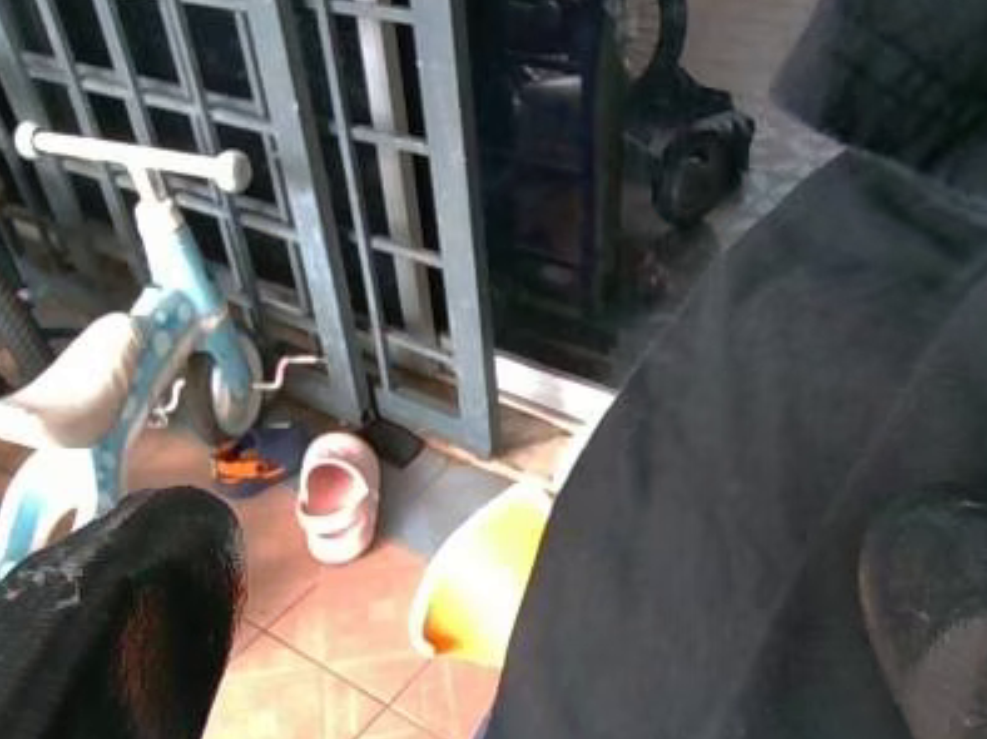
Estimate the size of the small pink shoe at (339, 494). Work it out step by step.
Physical size ≈ 15.6 cm
Opposite edges: (339, 432), (339, 562)
Apparent size = 562 − 432 = 130 px
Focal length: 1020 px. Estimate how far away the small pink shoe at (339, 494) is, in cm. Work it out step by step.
Depth = focal length × physical size / apparent size = 1020 × 15.6 / 130 = 122.4 cm
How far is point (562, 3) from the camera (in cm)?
98.5
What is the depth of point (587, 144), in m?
1.062
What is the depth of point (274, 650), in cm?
110.3
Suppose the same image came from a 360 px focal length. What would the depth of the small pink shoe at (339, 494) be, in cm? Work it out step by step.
Depth = focal length × physical size / apparent size = 360 × 15.6 / 130 = 43.2 cm
